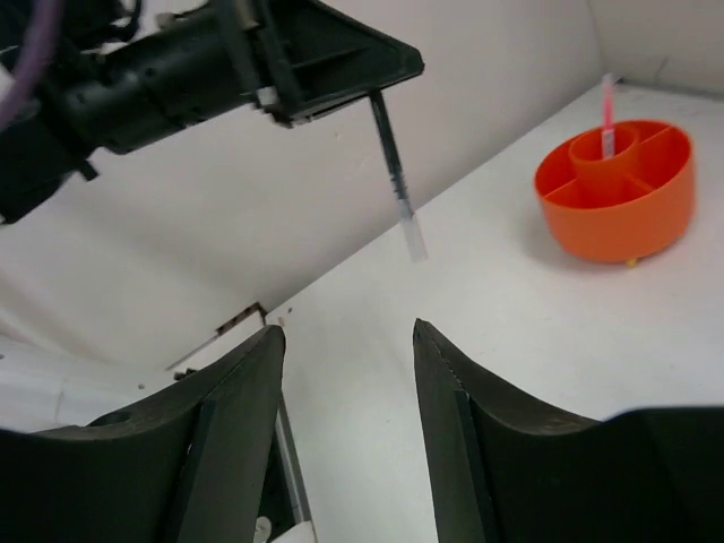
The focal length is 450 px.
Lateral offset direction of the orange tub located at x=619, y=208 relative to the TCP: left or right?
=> right
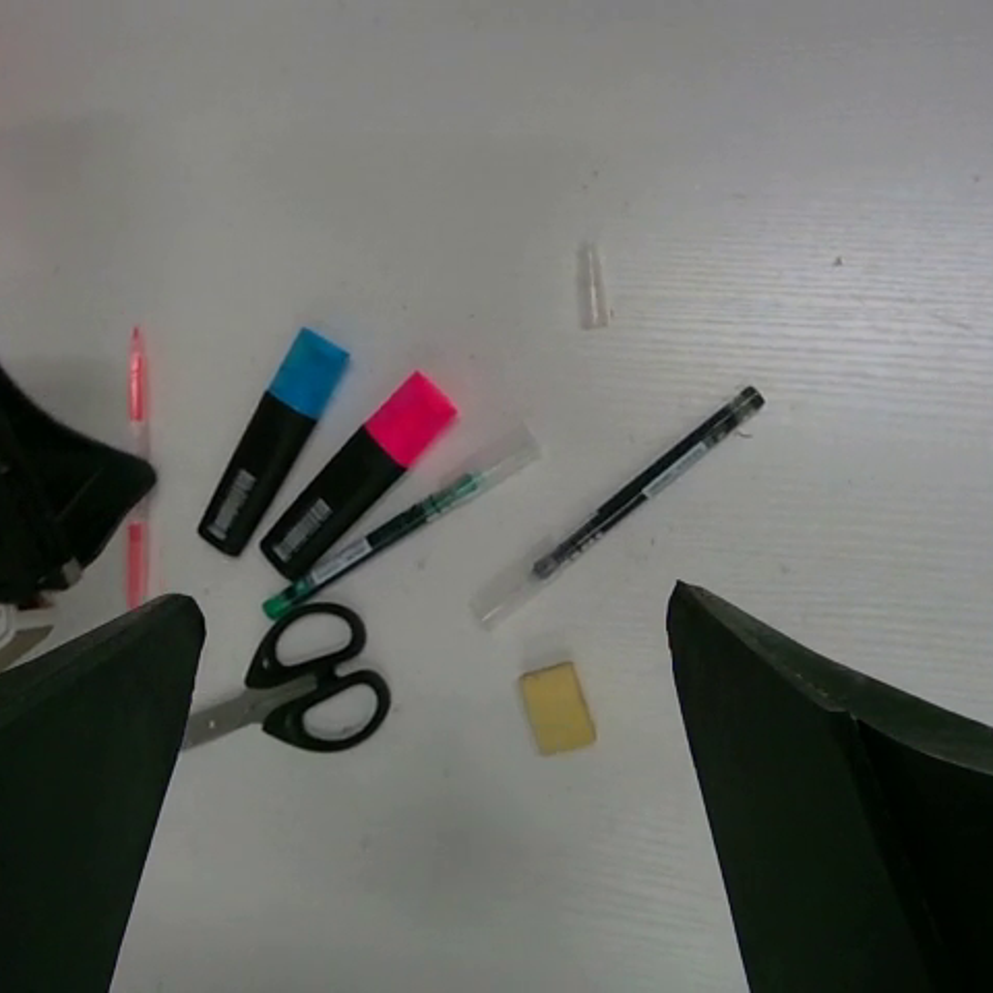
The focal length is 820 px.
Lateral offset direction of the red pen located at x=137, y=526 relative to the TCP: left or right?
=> left
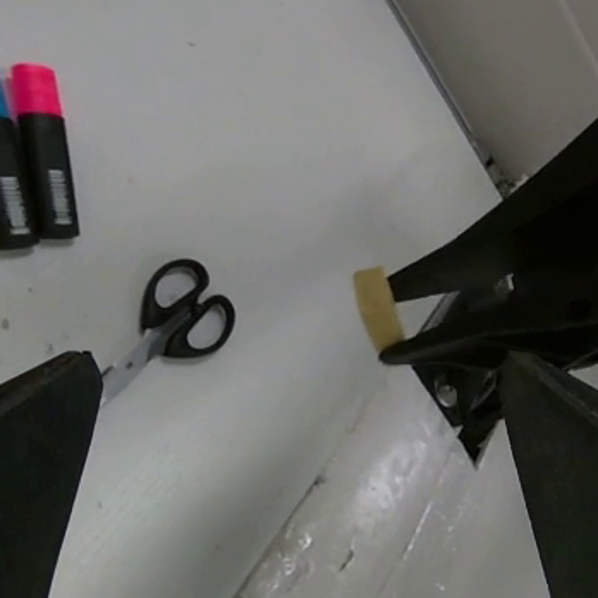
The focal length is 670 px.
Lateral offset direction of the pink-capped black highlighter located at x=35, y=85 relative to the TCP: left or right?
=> left
